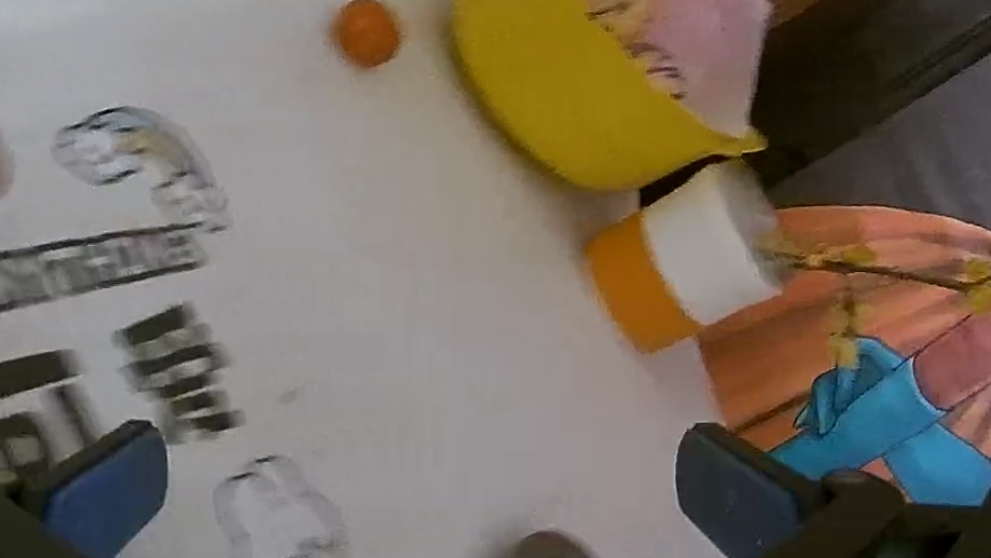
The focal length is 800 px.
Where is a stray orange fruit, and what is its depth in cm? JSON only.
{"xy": [363, 29], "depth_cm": 35.1}
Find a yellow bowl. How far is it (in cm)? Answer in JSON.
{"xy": [555, 78], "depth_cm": 39.5}
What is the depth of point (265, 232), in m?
0.256
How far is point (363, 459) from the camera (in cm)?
23.9
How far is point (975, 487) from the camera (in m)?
0.627
